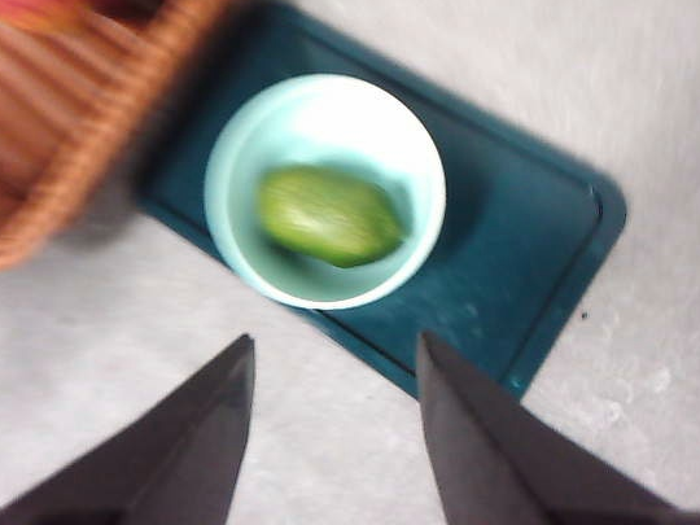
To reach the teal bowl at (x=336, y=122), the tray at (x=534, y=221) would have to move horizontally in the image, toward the left.
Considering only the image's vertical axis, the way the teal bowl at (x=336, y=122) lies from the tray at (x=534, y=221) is up.
